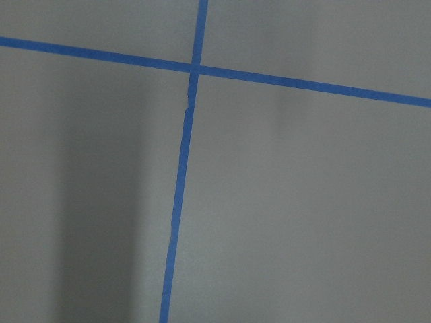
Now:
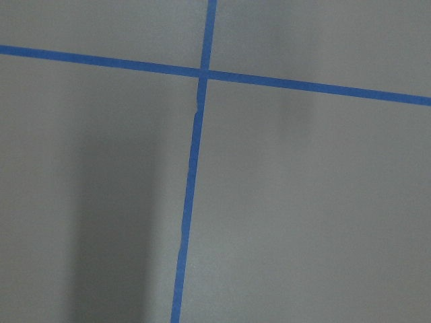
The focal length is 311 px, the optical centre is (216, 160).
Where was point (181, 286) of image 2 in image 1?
[170, 280]
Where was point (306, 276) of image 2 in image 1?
[292, 269]
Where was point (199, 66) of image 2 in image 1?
[190, 61]
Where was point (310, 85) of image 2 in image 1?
[301, 83]
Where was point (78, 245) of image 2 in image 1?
[68, 239]
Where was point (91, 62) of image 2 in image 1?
[79, 54]
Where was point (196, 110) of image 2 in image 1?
[187, 105]
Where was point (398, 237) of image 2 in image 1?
[381, 233]
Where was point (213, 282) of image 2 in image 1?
[202, 276]
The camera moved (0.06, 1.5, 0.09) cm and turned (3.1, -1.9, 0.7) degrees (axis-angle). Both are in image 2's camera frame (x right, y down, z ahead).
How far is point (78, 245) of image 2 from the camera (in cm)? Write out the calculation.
In image 1: (68, 239)
Lens distortion: small
With the camera's turn undone = (68, 239) rotated by (-3.1, 1.9, -0.7) degrees = (79, 258)
Disparity in y = 258 - 245 = 13 px
Pixels from centre = 258 - 160 = 98 px
Depth = (focal length * move down - pixels from centre * move ahead) / disparity = (311 * 1.5 - 98 * 0.09) / 13 = (466.5 - 8.82) / 13 = 457.68 / 13 = 35.2 cm
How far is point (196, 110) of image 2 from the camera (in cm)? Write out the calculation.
In image 1: (187, 105)
Lens distortion: small
With the camera's turn undone = (187, 105) rotated by (-3.1, 1.9, -0.7) degrees = (197, 123)
Disparity in y = 123 - 110 = 13 px
Pixels from centre = 123 - 160 = -37 px
Depth = (focal length * move down - pixels from centre * move ahead) / disparity = (311 * 1.5 - (-37) * 0.09) / 13 = (466.5 - (-3.33)) / 13 = 469.83 / 13 = 36.1 cm
